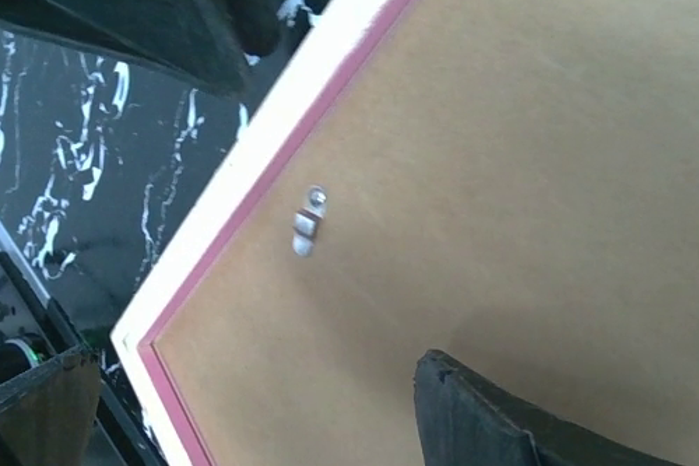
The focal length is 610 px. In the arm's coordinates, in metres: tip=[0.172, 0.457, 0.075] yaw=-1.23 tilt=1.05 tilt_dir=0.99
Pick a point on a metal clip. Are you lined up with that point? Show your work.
Metal clip: at (309, 214)
Spot straight below the gripper: (366, 337)
Error right in the image ≈ -0.021 m
Error up in the image ≈ 0.036 m
Image right, in the arm's axes = (cos(yaw), sin(yaw)) = (cos(-1.23), sin(-1.23)) = (0.334, -0.942)
Image up, in the arm's axes = (-sin(yaw), cos(yaw)) = (0.942, 0.334)
Move = error right · image right + error up · image up = -0.021 · (0.334, -0.942) + 0.036 · (0.942, 0.334) = (0.027, 0.032) m
Goal = tip + move = (0.172, 0.457) + (0.027, 0.032) = (0.199, 0.489) m
Length of the move = √(0.027² + 0.032²) = 0.042 m
Lined up (within 0.02 m)? 0.042 ≥ 0.02, so no
